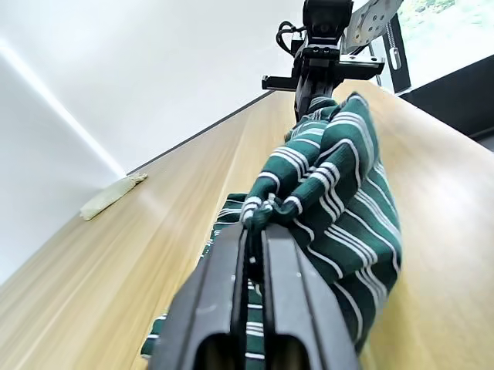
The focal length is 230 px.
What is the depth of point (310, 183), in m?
0.097
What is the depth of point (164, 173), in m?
0.697
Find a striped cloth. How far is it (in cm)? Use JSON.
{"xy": [321, 186], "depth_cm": 9.8}
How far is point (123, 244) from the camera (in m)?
0.423
